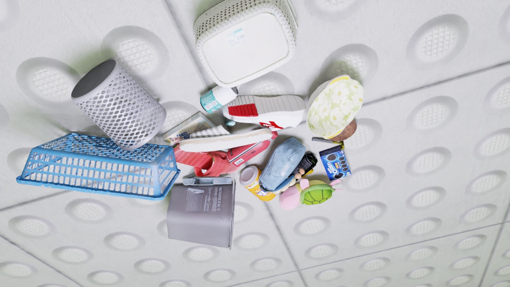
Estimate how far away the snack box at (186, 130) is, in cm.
110.9
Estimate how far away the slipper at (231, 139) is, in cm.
106.8
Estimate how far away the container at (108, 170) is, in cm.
99.7
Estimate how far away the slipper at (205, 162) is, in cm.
117.5
